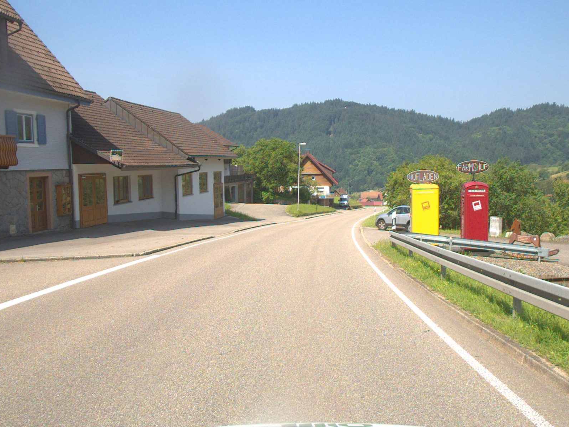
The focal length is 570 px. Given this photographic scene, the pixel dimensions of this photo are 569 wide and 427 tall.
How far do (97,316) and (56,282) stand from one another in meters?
4.01

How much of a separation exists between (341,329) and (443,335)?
1285 millimetres

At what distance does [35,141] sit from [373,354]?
22.9m

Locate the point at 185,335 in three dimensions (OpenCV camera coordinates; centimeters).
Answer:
(-120, 140, 696)

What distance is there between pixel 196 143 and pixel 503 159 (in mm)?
23057

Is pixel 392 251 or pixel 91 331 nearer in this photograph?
pixel 91 331

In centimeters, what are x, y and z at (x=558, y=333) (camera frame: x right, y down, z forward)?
(294, 123, 611)

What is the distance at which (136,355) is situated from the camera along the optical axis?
20.1 ft

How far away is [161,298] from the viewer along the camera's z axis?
9.62 m

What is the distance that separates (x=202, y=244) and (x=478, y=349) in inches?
674

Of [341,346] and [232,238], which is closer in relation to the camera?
[341,346]

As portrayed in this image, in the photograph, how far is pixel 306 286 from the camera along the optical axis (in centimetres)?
1131

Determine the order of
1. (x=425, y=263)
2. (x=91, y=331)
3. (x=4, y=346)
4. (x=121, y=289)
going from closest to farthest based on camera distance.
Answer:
(x=4, y=346) → (x=91, y=331) → (x=121, y=289) → (x=425, y=263)

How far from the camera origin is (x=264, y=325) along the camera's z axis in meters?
7.54

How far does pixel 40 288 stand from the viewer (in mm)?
10768

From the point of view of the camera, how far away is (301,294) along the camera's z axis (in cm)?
1018

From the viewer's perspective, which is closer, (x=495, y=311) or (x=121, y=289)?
(x=495, y=311)

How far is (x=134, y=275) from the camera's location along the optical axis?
41.3 feet

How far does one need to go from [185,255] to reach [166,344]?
36.7ft

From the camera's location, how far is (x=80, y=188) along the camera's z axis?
28708 mm

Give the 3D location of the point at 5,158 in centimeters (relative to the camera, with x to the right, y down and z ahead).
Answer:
(-1020, -190, 2121)

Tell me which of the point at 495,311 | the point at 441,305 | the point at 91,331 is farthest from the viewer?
the point at 441,305

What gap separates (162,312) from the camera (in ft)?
27.7
